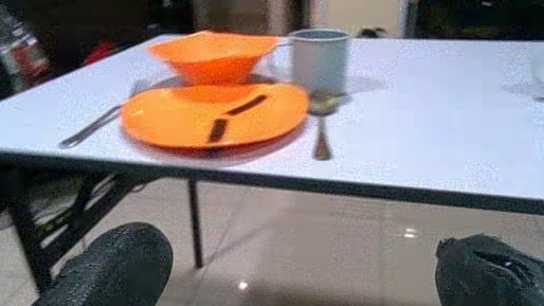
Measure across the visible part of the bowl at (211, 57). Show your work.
Physical size ≈ 15.6 cm
Edge pixels: (156, 57), (260, 57)
Size in pixels = 260 - 156 = 104 px
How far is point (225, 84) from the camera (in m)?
0.625
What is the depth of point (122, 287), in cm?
7.6
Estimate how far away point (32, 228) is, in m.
0.635
